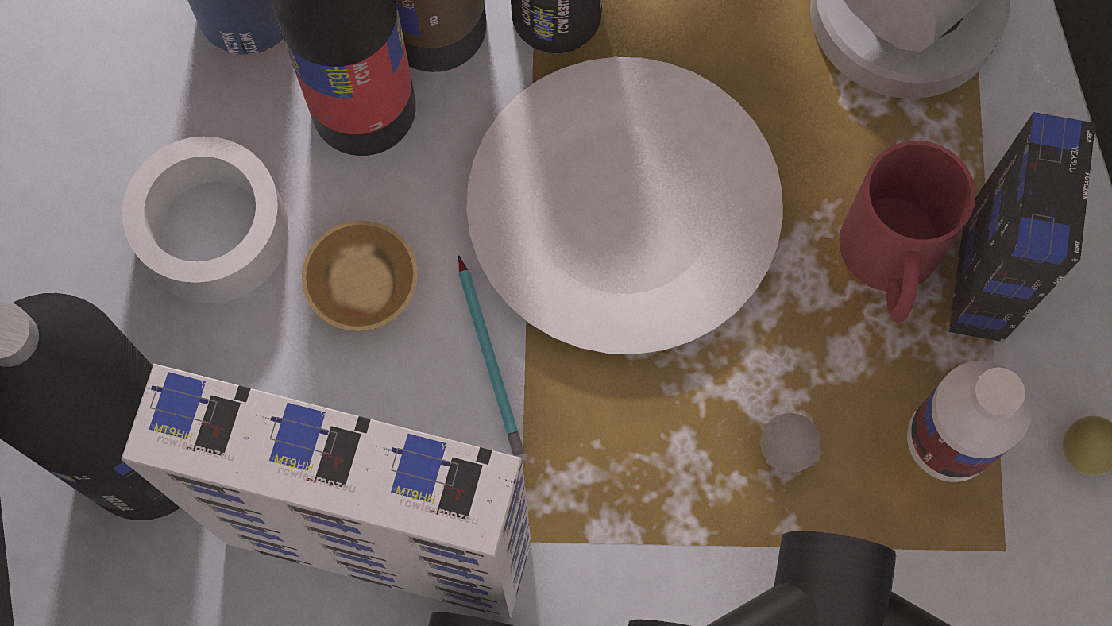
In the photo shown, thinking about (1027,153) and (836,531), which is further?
(836,531)

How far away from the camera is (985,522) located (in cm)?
112.8

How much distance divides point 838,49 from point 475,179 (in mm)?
275

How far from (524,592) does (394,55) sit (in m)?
0.364

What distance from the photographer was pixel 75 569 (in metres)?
1.120

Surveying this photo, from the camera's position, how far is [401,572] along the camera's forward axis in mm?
1013

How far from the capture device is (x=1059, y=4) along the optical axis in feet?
5.993

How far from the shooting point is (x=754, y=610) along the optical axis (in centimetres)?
86.5

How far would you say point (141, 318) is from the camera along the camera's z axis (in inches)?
46.07

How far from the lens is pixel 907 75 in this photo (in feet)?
3.884

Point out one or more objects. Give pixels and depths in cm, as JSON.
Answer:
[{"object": "bottle", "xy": [75, 399], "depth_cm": 89.3}, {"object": "plate", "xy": [624, 205], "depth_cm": 118.9}]

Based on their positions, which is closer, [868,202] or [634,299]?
[868,202]

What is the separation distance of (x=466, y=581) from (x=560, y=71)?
406 mm

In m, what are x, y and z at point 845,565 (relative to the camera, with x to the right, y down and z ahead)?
(0.150, 0.131, 0.870)

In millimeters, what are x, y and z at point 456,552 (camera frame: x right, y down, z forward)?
(-51, 123, 862)

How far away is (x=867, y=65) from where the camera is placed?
3.896 feet

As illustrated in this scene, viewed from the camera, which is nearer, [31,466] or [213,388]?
[213,388]

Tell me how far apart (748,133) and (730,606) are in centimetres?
33.1
